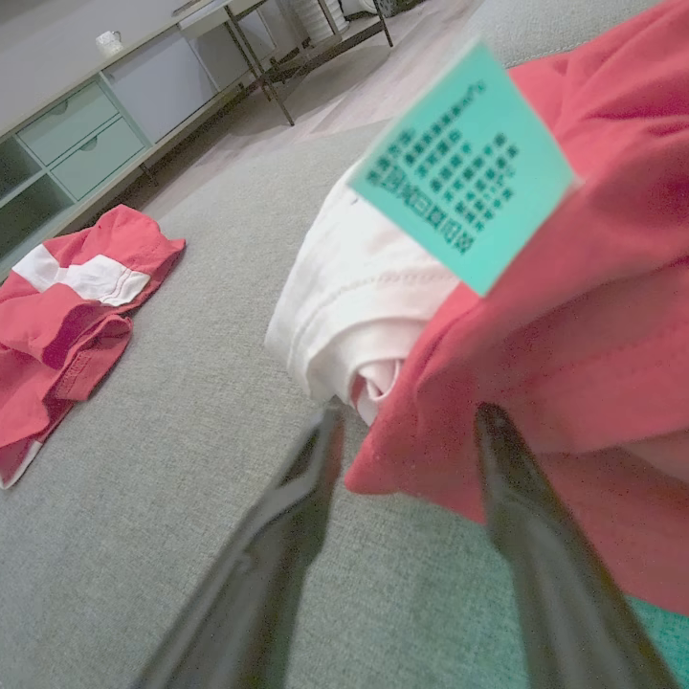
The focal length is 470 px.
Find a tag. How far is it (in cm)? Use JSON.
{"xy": [464, 191], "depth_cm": 7.2}
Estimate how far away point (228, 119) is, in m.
2.571
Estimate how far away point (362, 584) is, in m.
0.135
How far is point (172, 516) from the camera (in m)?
0.189
